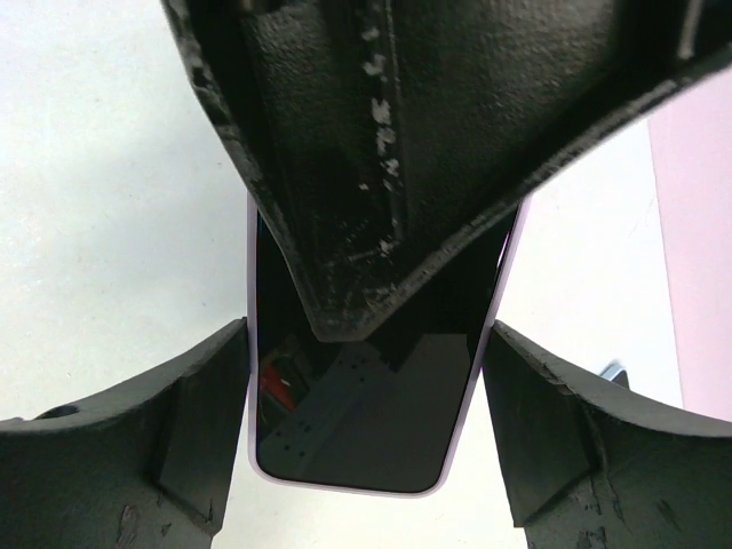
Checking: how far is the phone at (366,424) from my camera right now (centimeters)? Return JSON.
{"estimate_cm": 15.3}
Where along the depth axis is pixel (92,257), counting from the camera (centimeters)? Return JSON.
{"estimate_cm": 22.7}
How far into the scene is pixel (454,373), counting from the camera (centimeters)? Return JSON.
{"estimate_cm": 14.4}
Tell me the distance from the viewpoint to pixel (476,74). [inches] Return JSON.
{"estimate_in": 2.6}
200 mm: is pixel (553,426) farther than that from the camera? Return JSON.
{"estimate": false}
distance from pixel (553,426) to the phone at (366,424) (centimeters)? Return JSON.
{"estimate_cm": 7.7}
